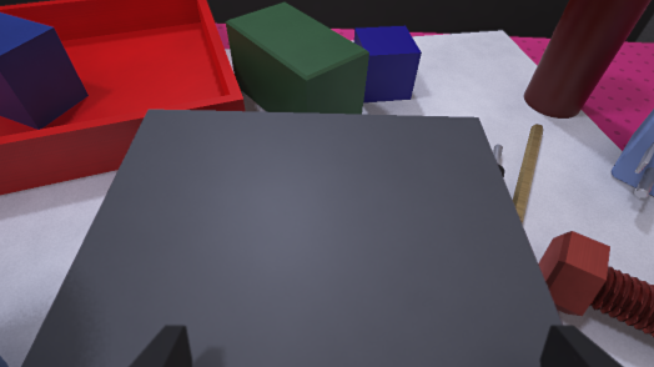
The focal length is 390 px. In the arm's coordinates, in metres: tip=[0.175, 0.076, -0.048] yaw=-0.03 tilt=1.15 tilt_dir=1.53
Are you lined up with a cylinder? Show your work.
Cylinder: at (592, 34)
Spot straight below the gripper: (363, 357)
Gap right in the picture ≈ 0.114 m
Gap up in the picture ≈ 0.140 m
Picture right, in the arm's axes = (cos(yaw), sin(yaw)) = (cos(-0.03), sin(-0.03)) = (1.000, -0.030)
Picture up, in the arm's axes = (-sin(yaw), cos(yaw)) = (0.030, 1.000)
Move = gap right × picture right + gap up × picture up = 0.114 × (1.000, -0.030) + 0.140 × (0.030, 1.000) = (0.118, 0.137) m
Target = tip + move = (0.175, 0.076) + (0.118, 0.137) = (0.293, 0.213) m
Length of the move = √(0.118² + 0.137²) = 0.181 m
Lined up (within 0.02 m)? 0.181 ≥ 0.02, so no
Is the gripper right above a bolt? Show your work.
Bolt: at (628, 297)
Spot straight below the gripper: (363, 357)
Gap right in the picture ≈ 0.088 m
Gap up in the picture ≈ 0.025 m
Picture right, in the arm's axes = (cos(yaw), sin(yaw)) = (cos(-0.03), sin(-0.03)) = (1.000, -0.030)
Picture up, in the arm's axes = (-sin(yaw), cos(yaw)) = (0.030, 1.000)
Move = gap right × picture right + gap up × picture up = 0.088 × (1.000, -0.030) + 0.025 × (0.030, 1.000) = (0.089, 0.022) m
Target = tip + move = (0.175, 0.076) + (0.089, 0.022) = (0.264, 0.098) m
Length of the move = √(0.089² + 0.022²) = 0.092 m
Lined up (within 0.02 m)? 0.092 ≥ 0.02, so no
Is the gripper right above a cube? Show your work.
Cube: at (388, 62)
Spot straight below the gripper: (363, 357)
Gap right in the picture ≈ 0.024 m
Gap up in the picture ≈ 0.151 m
Picture right, in the arm's axes = (cos(yaw), sin(yaw)) = (cos(-0.03), sin(-0.03)) = (1.000, -0.030)
Picture up, in the arm's axes = (-sin(yaw), cos(yaw)) = (0.030, 1.000)
Move = gap right × picture right + gap up × picture up = 0.024 × (1.000, -0.030) + 0.151 × (0.030, 1.000) = (0.029, 0.150) m
Target = tip + move = (0.175, 0.076) + (0.029, 0.150) = (0.204, 0.226) m
Length of the move = √(0.029² + 0.150²) = 0.153 m
Lined up (within 0.02 m)? 0.153 ≥ 0.02, so no
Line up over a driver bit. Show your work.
Driver bit: at (527, 170)
Spot straight below the gripper: (363, 357)
Gap right in the picture ≈ 0.085 m
Gap up in the picture ≈ 0.094 m
Picture right, in the arm's axes = (cos(yaw), sin(yaw)) = (cos(-0.03), sin(-0.03)) = (1.000, -0.030)
Picture up, in the arm's axes = (-sin(yaw), cos(yaw)) = (0.030, 1.000)
Move = gap right × picture right + gap up × picture up = 0.085 × (1.000, -0.030) + 0.094 × (0.030, 1.000) = (0.088, 0.091) m
Target = tip + move = (0.175, 0.076) + (0.088, 0.091) = (0.263, 0.167) m
Length of the move = √(0.088² + 0.091²) = 0.127 m
Lined up before the move (within 0.02 m)? 0.127 ≥ 0.02, so no
